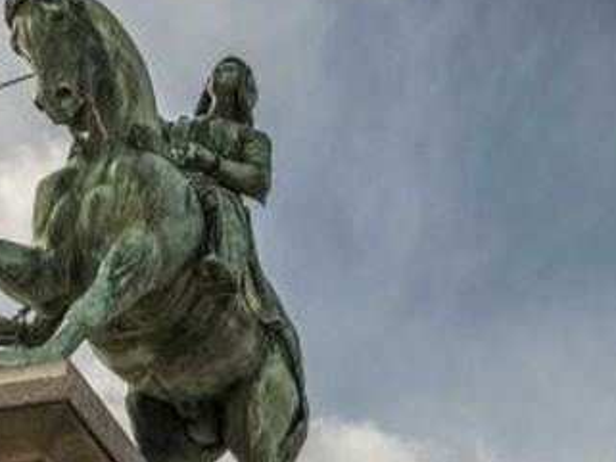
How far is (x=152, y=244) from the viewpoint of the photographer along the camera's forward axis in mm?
6772

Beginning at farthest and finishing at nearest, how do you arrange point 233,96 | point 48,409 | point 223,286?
point 233,96 → point 223,286 → point 48,409

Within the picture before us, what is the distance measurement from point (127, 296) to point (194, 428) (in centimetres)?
194

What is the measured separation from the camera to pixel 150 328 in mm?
7436

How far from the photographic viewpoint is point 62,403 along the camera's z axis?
15.8 feet

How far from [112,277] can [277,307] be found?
2.00 m

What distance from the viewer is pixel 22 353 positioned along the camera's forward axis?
562cm

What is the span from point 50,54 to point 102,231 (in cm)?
97

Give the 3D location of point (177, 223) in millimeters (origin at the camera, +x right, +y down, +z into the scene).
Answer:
(-716, -42, 7020)

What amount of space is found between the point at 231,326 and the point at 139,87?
60.2 inches

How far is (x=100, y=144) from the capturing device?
7131 millimetres

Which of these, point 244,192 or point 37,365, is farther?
point 244,192

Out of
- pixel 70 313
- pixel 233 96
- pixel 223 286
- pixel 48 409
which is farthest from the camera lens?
pixel 233 96

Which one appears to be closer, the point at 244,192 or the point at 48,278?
the point at 48,278

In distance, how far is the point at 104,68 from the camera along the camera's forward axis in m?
6.98

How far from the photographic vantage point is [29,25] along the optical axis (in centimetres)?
674

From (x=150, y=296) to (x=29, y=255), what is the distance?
73cm

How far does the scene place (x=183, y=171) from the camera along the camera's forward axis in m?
8.03

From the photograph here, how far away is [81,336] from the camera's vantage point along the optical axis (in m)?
6.13

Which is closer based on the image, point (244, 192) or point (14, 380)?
point (14, 380)

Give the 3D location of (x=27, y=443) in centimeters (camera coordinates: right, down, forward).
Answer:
(-107, 82, 484)

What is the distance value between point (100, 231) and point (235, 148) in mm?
2305

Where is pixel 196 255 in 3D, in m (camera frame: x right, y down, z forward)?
(-0.64, 0.14, 7.33)
